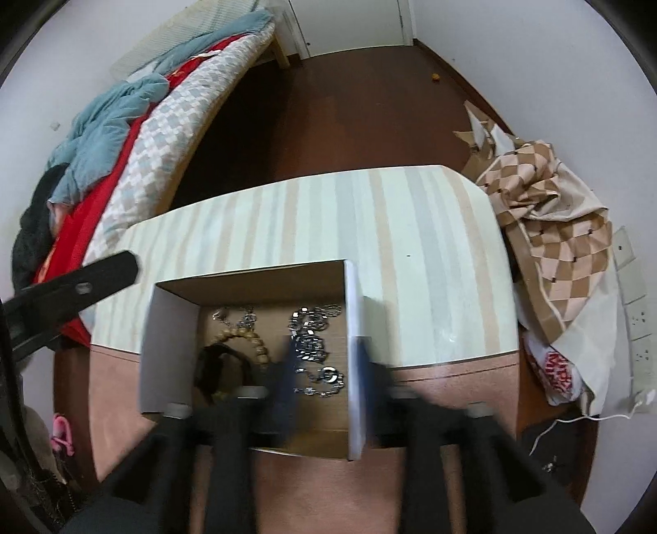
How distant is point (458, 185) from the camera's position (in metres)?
0.224

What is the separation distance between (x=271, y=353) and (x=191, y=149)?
23.98 inches

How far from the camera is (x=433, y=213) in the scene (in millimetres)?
224

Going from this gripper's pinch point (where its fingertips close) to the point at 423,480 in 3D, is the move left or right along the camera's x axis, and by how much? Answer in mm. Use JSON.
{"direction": "right", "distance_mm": 22}

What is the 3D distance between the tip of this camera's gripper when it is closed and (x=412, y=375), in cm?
9.3

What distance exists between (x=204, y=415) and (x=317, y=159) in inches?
39.34

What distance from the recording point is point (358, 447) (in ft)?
0.367

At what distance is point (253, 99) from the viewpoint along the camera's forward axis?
51.54 inches

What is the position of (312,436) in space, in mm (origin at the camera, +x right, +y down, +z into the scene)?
(-11, 117, 163)

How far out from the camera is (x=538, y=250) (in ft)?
1.336

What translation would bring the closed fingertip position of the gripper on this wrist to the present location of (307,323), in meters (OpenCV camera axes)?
(-0.018, 0.001, 0.085)

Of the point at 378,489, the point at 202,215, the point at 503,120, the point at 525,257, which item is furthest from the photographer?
the point at 503,120

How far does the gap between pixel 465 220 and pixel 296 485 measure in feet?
0.941

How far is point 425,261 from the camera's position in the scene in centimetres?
21.2

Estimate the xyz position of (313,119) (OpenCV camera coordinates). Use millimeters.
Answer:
(-66, -765, 1043)

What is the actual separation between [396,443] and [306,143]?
111.9 cm

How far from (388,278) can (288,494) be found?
0.713ft

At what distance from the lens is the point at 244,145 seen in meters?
1.084

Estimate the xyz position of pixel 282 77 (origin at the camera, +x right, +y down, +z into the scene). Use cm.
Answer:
(-32.2, -146.0, 137.9)

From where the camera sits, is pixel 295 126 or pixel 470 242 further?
pixel 295 126

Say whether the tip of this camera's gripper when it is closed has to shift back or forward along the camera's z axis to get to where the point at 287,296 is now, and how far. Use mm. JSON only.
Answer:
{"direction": "forward", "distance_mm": 81}

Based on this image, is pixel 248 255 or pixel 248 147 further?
pixel 248 147

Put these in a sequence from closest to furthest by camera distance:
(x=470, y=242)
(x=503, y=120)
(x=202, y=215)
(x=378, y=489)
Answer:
(x=378, y=489) < (x=470, y=242) < (x=202, y=215) < (x=503, y=120)

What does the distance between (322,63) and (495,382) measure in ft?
6.721

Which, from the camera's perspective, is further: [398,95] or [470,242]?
[398,95]

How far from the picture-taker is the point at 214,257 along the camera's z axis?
0.272m

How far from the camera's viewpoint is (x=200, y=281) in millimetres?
186
